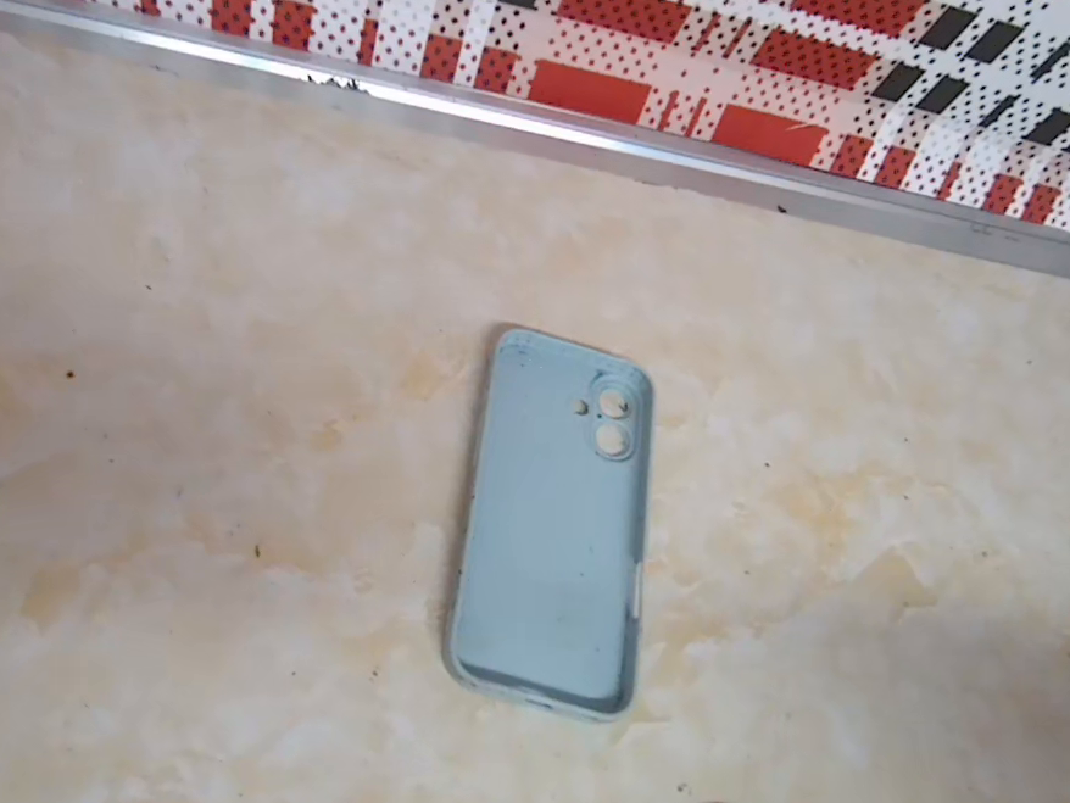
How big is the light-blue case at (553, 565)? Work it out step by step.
Physical span ≈ 15.2 cm
Endpoints: (534, 703), (584, 346)
Apparent span = √((584 − 534)² + (703 − 346)²) = 360 px
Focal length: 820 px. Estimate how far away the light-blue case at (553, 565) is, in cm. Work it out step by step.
Distance from the camera = focal length × physical span ÷ apparent span = 820 × 15.2 ÷ 360 = 34.6 cm
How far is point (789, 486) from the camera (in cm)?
37.3
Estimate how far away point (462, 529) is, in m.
0.32
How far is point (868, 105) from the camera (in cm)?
47.6
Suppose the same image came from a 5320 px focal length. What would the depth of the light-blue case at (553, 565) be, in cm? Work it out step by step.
Distance from the camera = focal length × physical span ÷ apparent span = 5320 × 15.2 ÷ 360 = 224.6 cm
